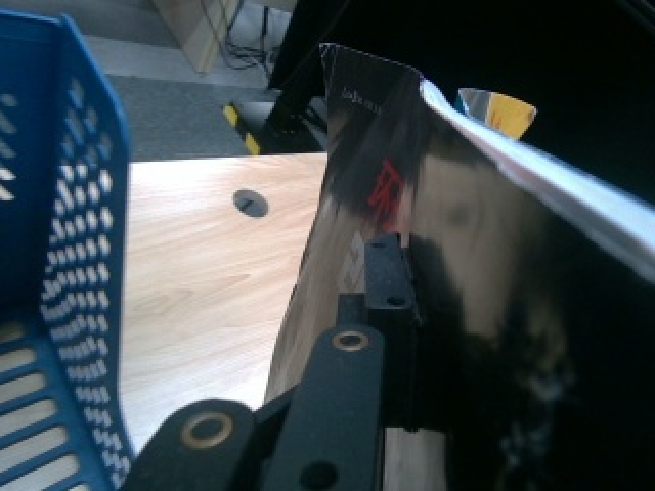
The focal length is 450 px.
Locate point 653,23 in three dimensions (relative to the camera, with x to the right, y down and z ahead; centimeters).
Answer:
(79.8, -54.4, 101.1)

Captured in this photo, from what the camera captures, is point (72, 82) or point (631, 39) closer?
point (72, 82)

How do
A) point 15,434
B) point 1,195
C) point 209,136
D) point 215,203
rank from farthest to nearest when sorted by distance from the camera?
point 209,136
point 215,203
point 15,434
point 1,195

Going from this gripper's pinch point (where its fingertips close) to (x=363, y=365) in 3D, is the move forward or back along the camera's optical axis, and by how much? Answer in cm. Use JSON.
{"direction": "back", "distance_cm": 4.5}

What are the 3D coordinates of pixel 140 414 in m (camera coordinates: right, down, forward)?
(-0.158, 0.144, 0.391)

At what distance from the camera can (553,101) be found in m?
1.241

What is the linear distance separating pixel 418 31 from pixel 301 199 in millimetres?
1128

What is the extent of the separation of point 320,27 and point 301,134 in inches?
17.22

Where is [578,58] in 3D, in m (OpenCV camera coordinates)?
(0.697, -0.521, 1.170)

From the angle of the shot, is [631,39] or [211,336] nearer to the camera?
[211,336]

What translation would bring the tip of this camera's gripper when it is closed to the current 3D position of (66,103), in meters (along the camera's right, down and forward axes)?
(-0.156, -0.082, 0.133)

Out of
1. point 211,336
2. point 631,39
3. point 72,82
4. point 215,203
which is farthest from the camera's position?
point 631,39

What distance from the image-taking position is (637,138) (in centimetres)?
110.3

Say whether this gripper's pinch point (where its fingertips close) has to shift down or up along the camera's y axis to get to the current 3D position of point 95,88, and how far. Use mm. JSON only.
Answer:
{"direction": "up", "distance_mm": 80}

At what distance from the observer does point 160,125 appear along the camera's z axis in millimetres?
1530

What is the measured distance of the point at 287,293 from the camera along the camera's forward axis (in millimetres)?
547

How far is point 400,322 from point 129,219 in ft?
1.588

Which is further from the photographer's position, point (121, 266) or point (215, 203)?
point (215, 203)

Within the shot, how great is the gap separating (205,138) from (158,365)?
1.306m

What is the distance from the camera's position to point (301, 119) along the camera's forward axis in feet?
5.972

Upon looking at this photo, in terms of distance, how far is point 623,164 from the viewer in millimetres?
1140

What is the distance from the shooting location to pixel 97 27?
5.548 feet

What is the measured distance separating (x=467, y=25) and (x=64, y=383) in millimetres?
1456

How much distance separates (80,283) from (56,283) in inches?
2.20

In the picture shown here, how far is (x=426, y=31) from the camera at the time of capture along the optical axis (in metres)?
1.487

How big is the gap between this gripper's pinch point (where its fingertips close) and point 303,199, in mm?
566

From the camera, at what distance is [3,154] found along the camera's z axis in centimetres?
27.0
